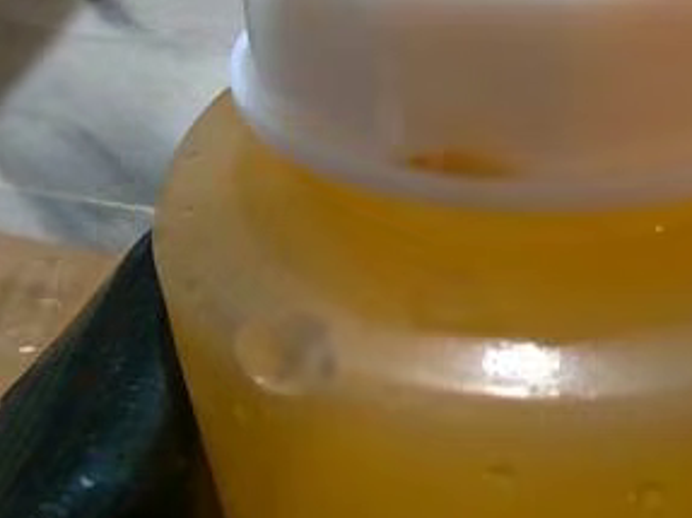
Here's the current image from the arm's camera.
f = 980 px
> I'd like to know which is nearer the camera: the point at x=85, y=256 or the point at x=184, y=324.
The point at x=184, y=324.
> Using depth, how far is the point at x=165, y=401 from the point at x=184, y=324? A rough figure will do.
About 5 millimeters.
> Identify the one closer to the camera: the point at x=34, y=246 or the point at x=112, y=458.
The point at x=112, y=458.
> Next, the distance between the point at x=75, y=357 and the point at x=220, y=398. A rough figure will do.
About 11 millimeters.
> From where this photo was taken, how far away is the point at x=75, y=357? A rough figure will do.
About 66 millimeters.
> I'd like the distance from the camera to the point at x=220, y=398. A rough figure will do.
About 61 millimeters.
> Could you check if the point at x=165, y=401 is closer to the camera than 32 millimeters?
No.
